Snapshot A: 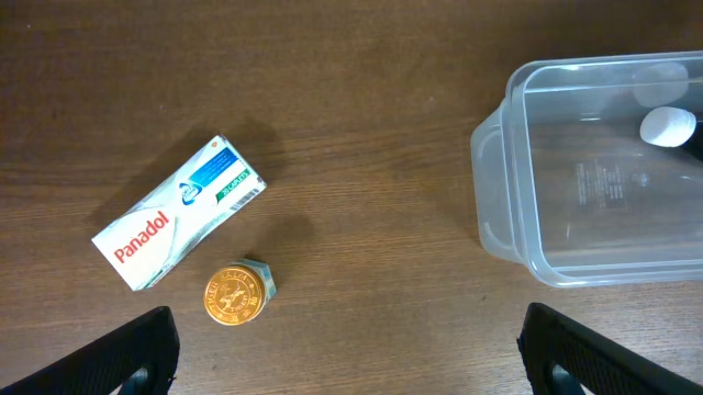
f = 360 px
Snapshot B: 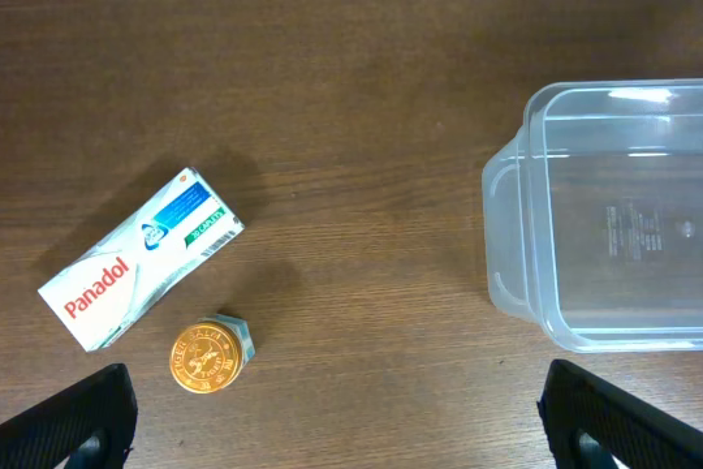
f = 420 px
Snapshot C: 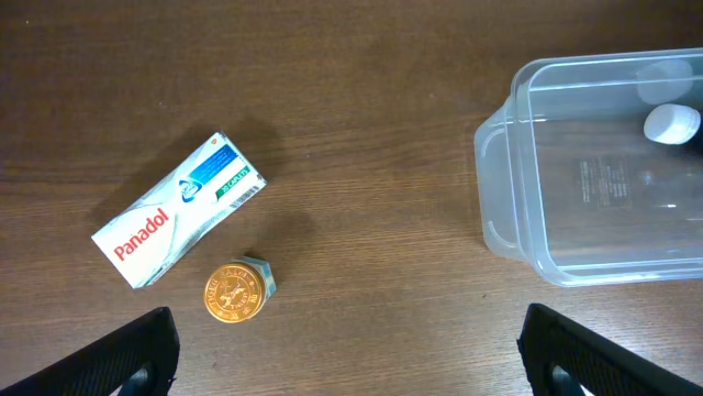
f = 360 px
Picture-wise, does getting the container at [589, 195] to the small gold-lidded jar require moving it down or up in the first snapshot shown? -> down
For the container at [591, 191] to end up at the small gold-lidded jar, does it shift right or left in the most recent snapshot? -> left
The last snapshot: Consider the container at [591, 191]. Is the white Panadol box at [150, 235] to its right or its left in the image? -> left
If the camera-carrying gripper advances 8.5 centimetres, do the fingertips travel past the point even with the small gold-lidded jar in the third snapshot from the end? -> no
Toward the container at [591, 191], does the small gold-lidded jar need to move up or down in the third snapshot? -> up
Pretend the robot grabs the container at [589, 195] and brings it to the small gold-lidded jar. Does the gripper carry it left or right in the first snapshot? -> left
